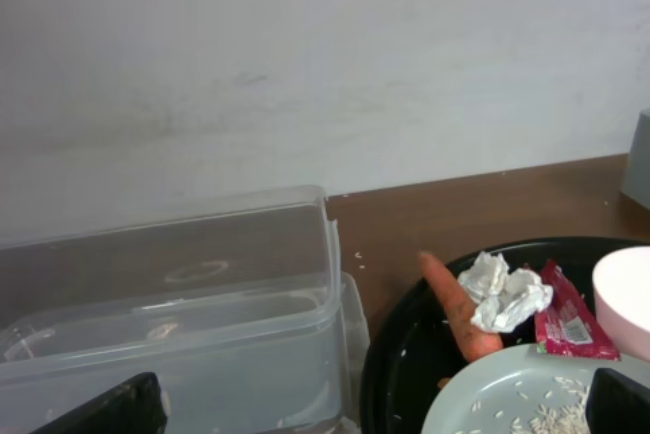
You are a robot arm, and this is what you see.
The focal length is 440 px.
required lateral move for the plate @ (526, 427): Right.
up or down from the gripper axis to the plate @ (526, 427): Down.
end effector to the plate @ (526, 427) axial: 122 mm.
